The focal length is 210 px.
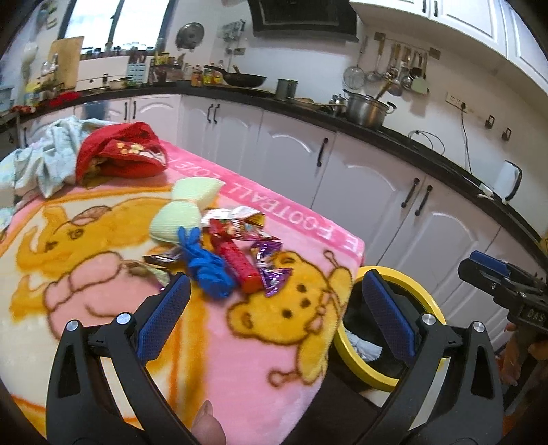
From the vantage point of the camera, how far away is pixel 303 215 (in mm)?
423

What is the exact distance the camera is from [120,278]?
0.20 m

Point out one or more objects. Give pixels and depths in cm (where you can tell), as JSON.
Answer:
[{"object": "shiny snack bag", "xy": [236, 221]}, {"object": "yellow-rimmed black bin", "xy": [430, 305], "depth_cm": 33.3}, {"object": "pink bear blanket", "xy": [103, 291], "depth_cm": 17.5}, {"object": "blue glove", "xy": [207, 270], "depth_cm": 20.9}, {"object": "red packet", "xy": [238, 265], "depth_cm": 23.3}, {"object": "red cloth bag", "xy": [120, 156], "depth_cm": 32.3}]

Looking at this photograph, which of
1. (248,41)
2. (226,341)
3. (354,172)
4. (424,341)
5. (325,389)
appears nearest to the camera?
(424,341)

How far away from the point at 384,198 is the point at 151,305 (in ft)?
2.71

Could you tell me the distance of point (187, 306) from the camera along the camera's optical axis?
0.664ft

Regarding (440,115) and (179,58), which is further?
(179,58)

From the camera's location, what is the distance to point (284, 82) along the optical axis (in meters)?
1.13

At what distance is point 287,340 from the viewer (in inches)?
7.75

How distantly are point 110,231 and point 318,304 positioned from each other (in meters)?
0.32

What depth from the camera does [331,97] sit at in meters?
1.21

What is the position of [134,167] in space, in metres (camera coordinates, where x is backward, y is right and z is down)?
(-0.369, -0.298, -0.107)

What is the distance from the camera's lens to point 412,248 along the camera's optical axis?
2.348 feet

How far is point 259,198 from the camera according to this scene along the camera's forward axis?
0.44m

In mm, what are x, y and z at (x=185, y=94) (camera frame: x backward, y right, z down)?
(-1274, -656, -914)

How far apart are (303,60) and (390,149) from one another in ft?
3.54

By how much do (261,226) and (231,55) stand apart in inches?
80.09

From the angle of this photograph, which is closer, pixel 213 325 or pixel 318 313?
pixel 213 325
